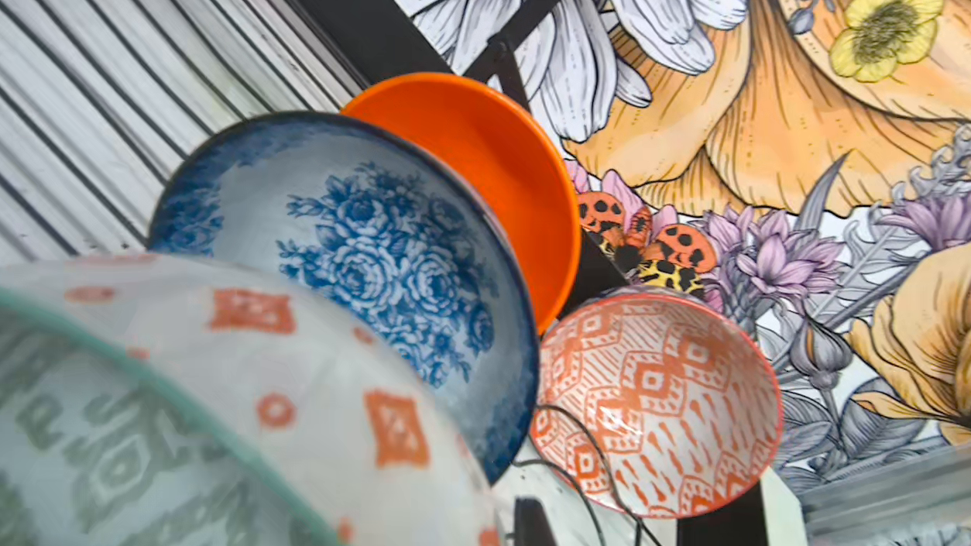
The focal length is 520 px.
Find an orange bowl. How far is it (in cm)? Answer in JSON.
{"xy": [444, 112], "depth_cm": 19.8}
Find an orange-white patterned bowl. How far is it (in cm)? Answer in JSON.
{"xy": [667, 383], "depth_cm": 26.1}
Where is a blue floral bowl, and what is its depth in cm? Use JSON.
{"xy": [305, 196], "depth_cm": 14.3}
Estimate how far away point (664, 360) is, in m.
0.258
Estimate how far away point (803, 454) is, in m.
0.511
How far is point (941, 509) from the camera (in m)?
0.446
